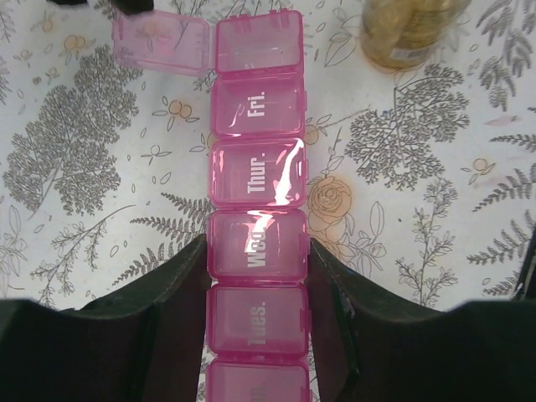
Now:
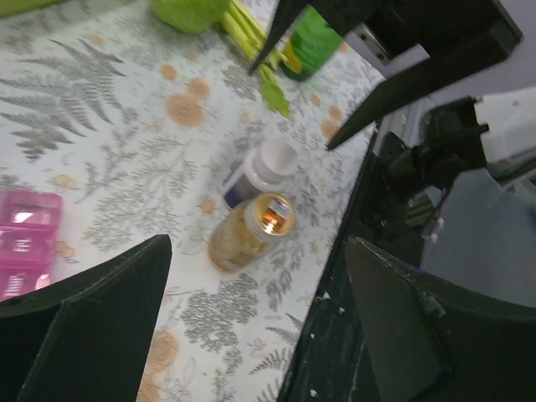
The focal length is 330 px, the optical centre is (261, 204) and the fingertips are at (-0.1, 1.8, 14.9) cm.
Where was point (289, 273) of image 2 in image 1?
[524, 38]
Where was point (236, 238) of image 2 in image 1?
out of view
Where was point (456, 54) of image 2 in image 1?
out of view
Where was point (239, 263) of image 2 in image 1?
[417, 43]
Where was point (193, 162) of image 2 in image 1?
out of view
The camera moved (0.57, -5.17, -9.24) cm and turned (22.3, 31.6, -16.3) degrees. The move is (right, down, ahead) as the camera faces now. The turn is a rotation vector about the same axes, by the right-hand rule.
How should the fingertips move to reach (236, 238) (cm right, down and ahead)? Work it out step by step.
In image 1: out of view, so can't triangulate
Estimated depth ≈ 27.1 cm
Right of the camera = (x - centre x) * depth / focal length = (236 - 261) * 27.1 / 330 = -2.1 cm
Down from the camera = (y - centre y) * depth / focal length = (238 - 204) * 27.1 / 330 = 2.8 cm
Offset = (right, down, depth) - fingertips = (-2.1, 2.8, 27.1) - (-0.1, 1.8, 14.9) = (-2.0, 1.0, 12.2) cm
Would closing now pinch that exact spot? no
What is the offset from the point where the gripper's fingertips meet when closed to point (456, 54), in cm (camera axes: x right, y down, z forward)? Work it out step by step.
In image 1: out of view, so can't triangulate
Estimated depth ≈ 19.2 cm
Right of the camera ≈ 11.6 cm
Down from the camera ≈ -8.8 cm
Offset = (right, down, depth) - fingertips = (11.6, -8.8, 19.2) - (-0.1, 1.8, 14.9) = (11.7, -10.6, 4.3) cm
Would closing now pinch that exact spot? no
